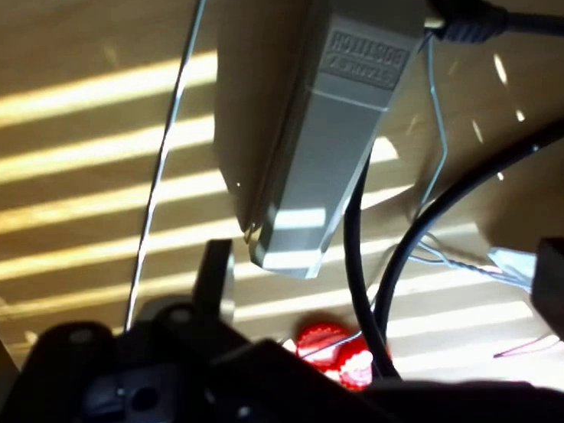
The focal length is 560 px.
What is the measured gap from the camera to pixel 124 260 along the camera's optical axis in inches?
11.53

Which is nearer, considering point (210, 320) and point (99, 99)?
point (210, 320)

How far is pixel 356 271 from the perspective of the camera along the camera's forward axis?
0.905 feet

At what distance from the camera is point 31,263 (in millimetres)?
294

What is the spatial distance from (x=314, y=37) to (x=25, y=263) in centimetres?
19.5

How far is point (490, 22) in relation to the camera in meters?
0.201

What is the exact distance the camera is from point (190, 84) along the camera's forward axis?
0.809 ft

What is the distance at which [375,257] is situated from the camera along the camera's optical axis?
0.291 m

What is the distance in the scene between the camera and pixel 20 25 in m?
0.234

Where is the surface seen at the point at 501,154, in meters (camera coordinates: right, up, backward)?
(0.102, 0.026, -0.260)

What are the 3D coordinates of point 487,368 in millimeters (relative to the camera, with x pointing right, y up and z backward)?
(119, -91, -330)

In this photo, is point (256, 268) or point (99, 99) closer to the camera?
point (99, 99)

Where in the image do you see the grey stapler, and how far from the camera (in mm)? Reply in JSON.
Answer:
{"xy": [328, 116], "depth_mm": 198}

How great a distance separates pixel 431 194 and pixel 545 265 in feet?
0.397

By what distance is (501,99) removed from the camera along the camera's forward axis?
249 mm

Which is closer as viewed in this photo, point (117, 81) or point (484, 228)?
point (117, 81)

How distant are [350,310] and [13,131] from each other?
0.192 metres

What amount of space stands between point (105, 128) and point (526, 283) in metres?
0.223

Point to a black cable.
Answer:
[477,175]
